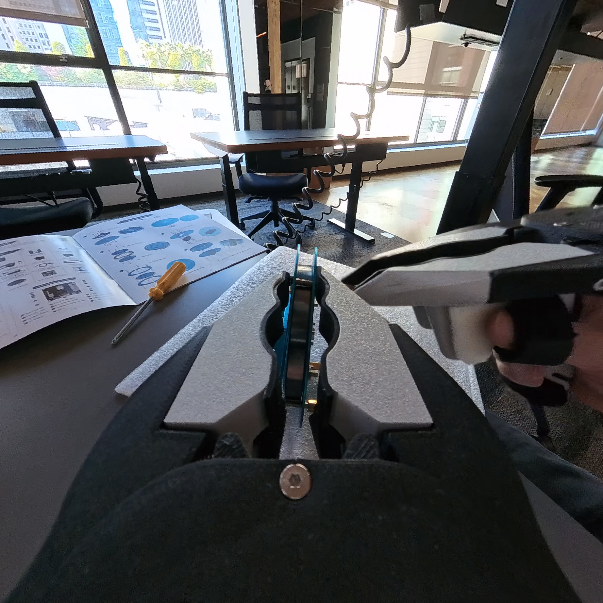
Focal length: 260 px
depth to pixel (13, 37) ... 2.0 metres
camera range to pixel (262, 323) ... 0.1 metres
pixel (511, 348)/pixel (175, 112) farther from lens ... Pixel (175, 112)
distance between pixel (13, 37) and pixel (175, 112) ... 1.2 metres
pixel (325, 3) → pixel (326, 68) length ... 0.5 metres
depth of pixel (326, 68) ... 2.8 metres
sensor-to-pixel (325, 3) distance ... 2.5 metres
